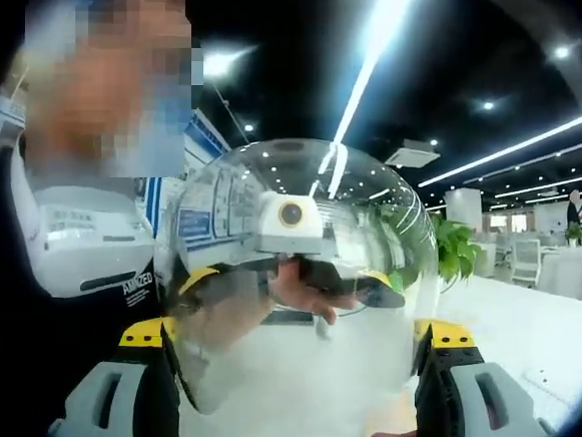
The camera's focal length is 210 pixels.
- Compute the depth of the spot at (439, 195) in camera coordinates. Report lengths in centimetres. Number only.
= 480.0
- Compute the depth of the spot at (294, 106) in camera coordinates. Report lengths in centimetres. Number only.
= 287.4
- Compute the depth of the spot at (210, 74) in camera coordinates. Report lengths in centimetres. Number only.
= 210.4
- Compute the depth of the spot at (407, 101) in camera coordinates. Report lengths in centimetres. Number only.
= 228.7
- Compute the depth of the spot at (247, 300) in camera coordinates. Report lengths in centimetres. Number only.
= 7.6
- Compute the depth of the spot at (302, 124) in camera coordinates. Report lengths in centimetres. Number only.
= 335.4
